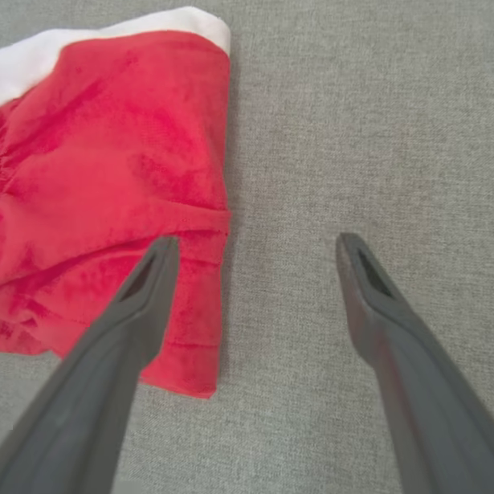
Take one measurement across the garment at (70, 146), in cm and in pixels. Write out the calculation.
True size ~ 14.6 cm
Edge pixels: (55, 352), (80, 30)
Size in pixels = sqrt((80 - 55)**2 + (352 - 30)**2) = 323 px
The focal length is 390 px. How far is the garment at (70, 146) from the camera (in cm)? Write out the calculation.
Distance from the camera = focal length * true size / size in pixels = 390 * 14.6 / 323 = 17.6 cm
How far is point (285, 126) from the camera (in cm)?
19.2
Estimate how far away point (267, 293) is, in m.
0.183
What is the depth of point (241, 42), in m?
0.207
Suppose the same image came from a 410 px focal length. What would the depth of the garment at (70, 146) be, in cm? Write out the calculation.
Distance from the camera = focal length * true size / size in pixels = 410 * 14.6 / 323 = 18.5 cm
